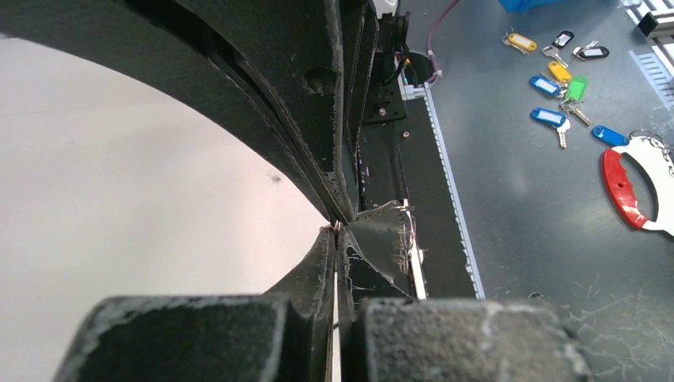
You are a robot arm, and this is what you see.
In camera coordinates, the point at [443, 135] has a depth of 51 cm.
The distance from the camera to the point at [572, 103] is 52 cm.
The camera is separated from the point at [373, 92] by 55 cm.
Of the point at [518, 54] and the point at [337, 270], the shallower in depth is the point at [337, 270].
